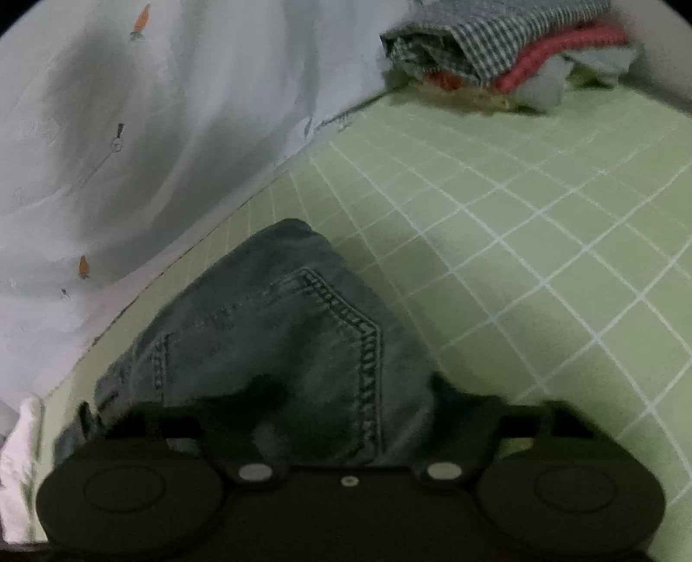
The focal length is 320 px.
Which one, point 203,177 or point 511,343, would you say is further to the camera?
point 203,177

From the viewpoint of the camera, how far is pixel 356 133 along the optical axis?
1.474 feet

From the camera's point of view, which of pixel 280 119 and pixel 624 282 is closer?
pixel 624 282

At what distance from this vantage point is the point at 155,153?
420 millimetres

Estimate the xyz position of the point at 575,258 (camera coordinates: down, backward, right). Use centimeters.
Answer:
(-2.5, -16.1, 13.4)

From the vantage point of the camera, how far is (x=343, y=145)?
1.437 feet

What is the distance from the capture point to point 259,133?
18.77 inches

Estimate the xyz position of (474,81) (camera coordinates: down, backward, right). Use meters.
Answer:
(-0.232, -0.269, 0.129)

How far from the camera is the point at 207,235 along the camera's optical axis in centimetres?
48.2

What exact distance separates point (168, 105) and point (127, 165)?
120 mm

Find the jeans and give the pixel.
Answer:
(277, 346)

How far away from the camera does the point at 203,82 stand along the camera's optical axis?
1.273 feet

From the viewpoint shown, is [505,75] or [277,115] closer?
[505,75]

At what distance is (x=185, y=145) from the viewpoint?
1.434 ft

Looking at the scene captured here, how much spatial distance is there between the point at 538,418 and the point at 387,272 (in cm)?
15.9

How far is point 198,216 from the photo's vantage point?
0.505m

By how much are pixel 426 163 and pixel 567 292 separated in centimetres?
19.6

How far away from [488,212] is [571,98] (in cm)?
25.2
